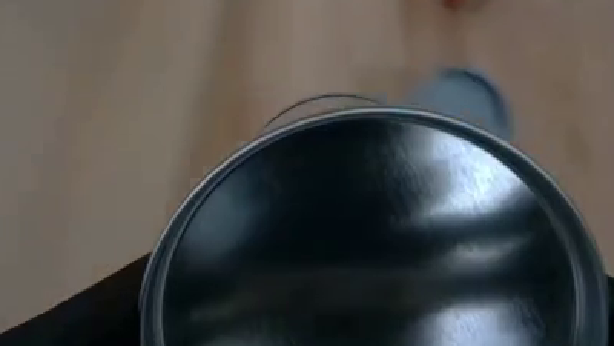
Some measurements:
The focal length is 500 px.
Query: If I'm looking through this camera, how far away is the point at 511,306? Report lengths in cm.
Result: 8.1 cm
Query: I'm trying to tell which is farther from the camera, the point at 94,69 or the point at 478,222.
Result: the point at 94,69
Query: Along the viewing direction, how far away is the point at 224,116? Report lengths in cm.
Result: 35.5 cm
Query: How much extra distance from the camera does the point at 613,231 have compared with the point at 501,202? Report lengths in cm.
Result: 29.8 cm
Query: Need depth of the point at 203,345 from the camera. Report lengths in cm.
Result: 7.9 cm
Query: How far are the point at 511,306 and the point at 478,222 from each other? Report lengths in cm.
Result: 1.5 cm
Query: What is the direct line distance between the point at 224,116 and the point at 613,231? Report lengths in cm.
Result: 31.0 cm
